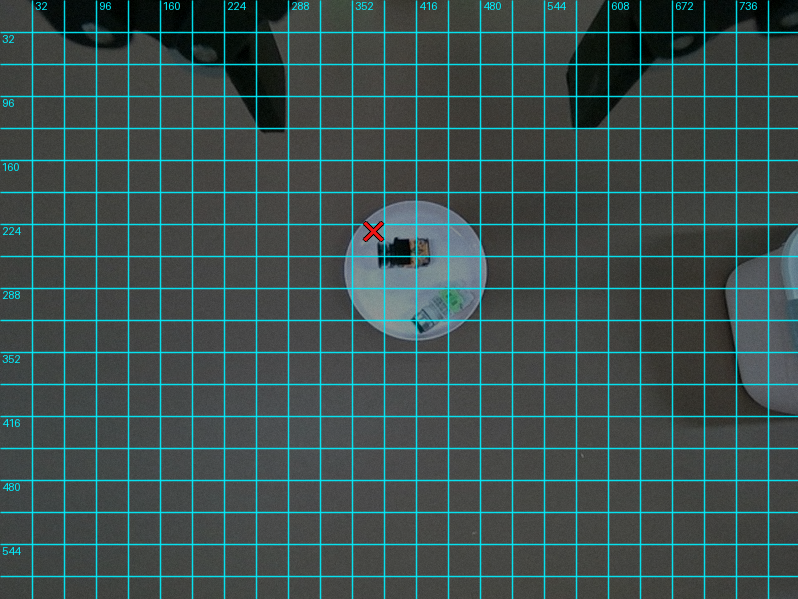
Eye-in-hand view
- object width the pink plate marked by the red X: 18.7 cm
